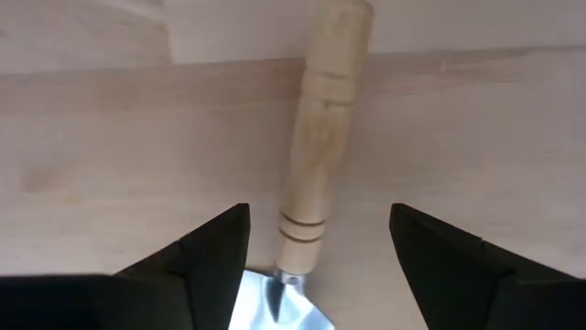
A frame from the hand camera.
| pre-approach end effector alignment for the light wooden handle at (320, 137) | Left 0.002 m, then up 0.032 m. |
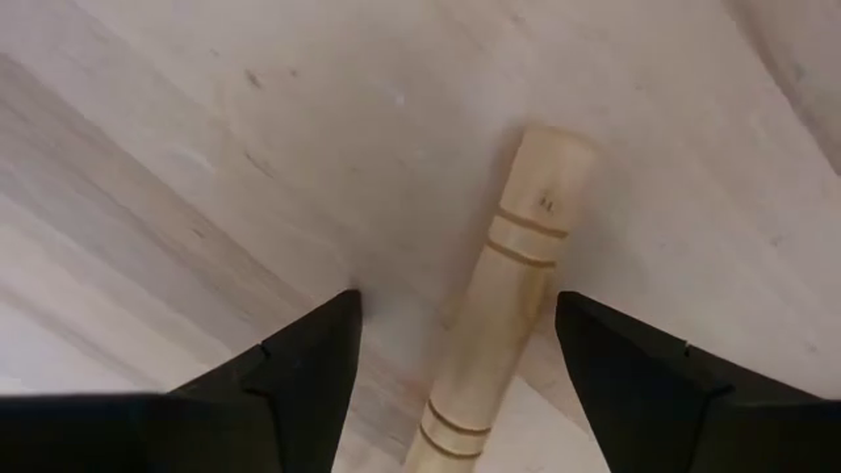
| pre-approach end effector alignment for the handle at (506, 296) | Right 0.008 m, then up 0.012 m. |
